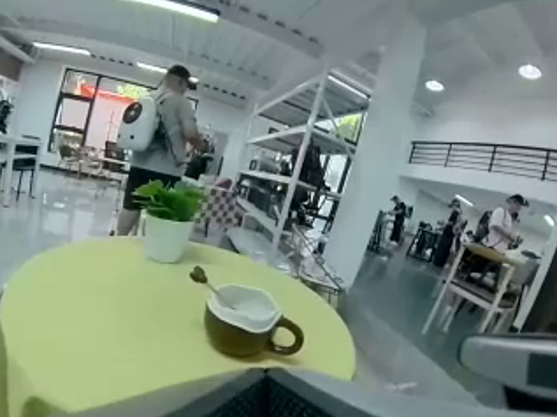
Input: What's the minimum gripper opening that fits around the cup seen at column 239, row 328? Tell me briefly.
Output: Measured across, the cup seen at column 239, row 328 comes to 10.5 centimeters.
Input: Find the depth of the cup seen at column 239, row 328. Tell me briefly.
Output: Along the camera's viewing axis, the cup seen at column 239, row 328 is 28.9 centimeters out.
